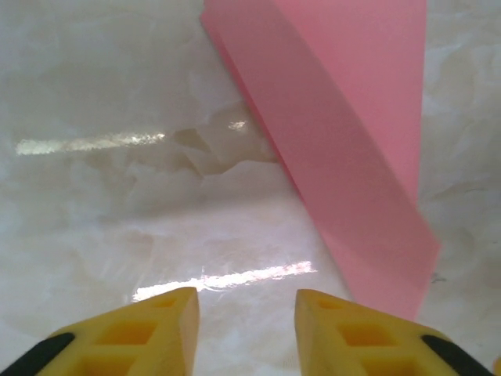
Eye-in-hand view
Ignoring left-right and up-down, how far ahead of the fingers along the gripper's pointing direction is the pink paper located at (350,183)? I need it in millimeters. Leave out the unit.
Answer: 58
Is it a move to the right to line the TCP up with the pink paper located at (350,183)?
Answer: yes
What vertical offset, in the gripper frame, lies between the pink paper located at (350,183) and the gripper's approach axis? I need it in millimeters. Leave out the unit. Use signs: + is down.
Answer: -13
